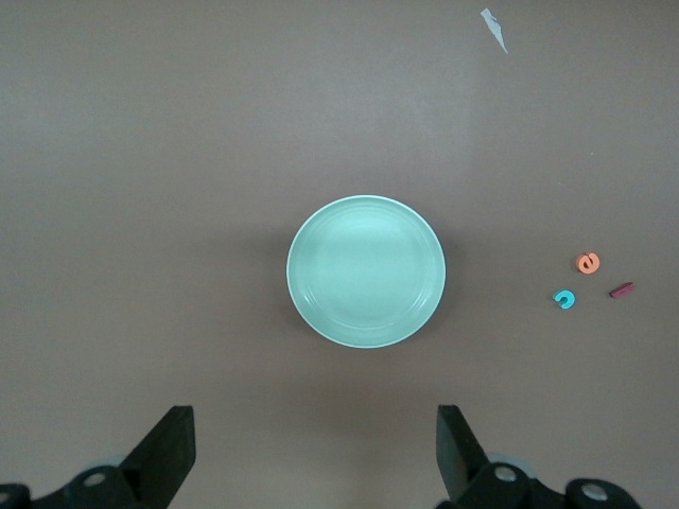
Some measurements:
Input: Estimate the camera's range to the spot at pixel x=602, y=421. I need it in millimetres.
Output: Roughly 562 millimetres.
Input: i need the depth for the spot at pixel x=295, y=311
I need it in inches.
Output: About 22 inches.
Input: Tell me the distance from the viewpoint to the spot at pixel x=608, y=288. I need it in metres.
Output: The camera is 0.52 metres from the spot at pixel x=608, y=288.
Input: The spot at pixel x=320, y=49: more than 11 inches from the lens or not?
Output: Yes
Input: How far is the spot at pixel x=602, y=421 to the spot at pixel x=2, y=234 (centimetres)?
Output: That's roughly 86 centimetres.
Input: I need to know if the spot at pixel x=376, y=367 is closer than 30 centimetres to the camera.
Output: No
